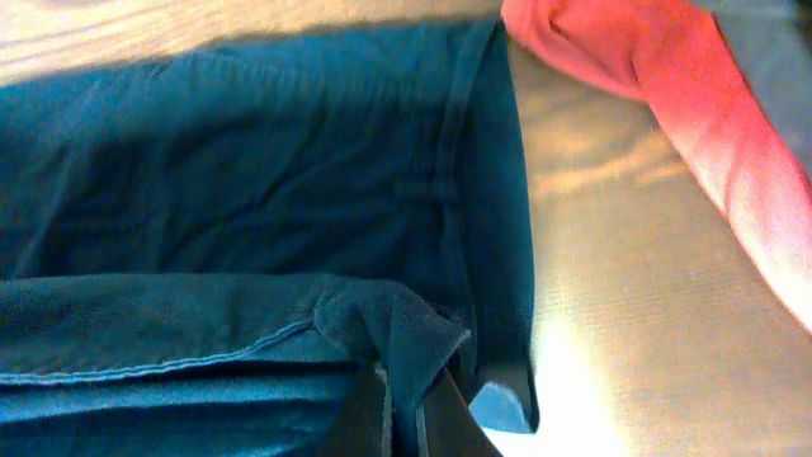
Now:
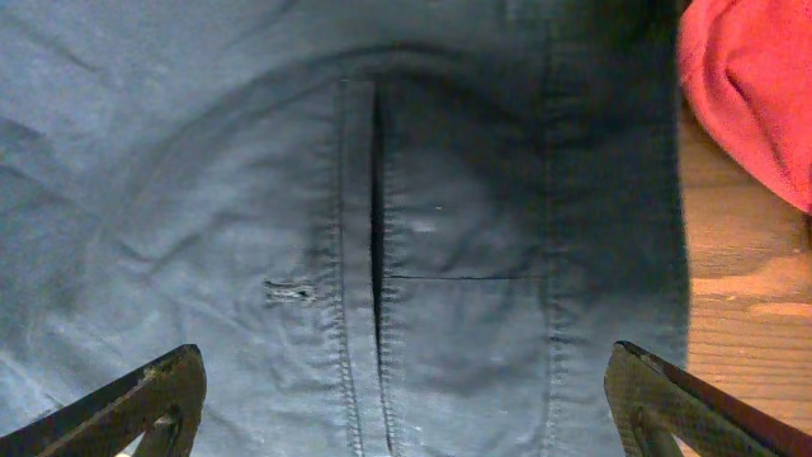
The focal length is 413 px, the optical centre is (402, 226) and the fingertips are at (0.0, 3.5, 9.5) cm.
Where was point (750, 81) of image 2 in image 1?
[570, 28]
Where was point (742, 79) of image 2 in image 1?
[564, 27]
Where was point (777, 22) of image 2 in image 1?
out of view
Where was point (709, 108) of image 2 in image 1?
[548, 52]
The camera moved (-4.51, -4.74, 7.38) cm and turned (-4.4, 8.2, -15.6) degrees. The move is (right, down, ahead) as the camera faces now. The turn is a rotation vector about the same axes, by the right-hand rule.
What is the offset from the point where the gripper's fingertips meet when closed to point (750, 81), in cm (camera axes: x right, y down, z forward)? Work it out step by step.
Match in image 1: (570, 28)
Lens distortion: small
With the camera's turn undone = (570, 28) rotated by (4.4, -8.2, 15.6) degrees = (559, 45)
Disparity in x = 559 - 750 = -191 px
Pixels from centre = 559 - 402 = 157 px
Depth = (focal length * move right - pixels from centre * move ahead) / disparity = (413 * (-4.51) - 157 * 7.38) / (-191) = (-1862.63 - 1158.66) / (-191) = -3021.29 / (-191) = 15.8 cm
Right of the camera ~ 13.5 cm
Down from the camera ~ -5.6 cm
From the fingertips = (right, down, depth) - fingertips = (13.5, -5.6, 15.8) - (0.0, 3.5, 9.5) = (13.5, -9.1, 6.3) cm
Would the fingertips close on that exact spot? no
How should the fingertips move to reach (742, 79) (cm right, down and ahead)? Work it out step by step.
Match in image 1: (564, 27)
Lens distortion: small
With the camera's turn undone = (564, 27) rotated by (4.4, -8.2, 15.6) degrees = (554, 42)
Disparity in x = 554 - 742 = -188 px
Pixels from centre = 554 - 402 = 152 px
Depth = (focal length * move right - pixels from centre * move ahead) / disparity = (413 * (-4.51) - 152 * 7.38) / (-188) = (-1862.63 - 1121.76) / (-188) = -2984.39 / (-188) = 15.9 cm
Right of the camera ~ 13.3 cm
Down from the camera ~ -5.8 cm
From the fingertips = (right, down, depth) - fingertips = (13.3, -5.8, 15.9) - (0.0, 3.5, 9.5) = (13.3, -9.3, 6.4) cm
Would the fingertips close on that exact spot? no
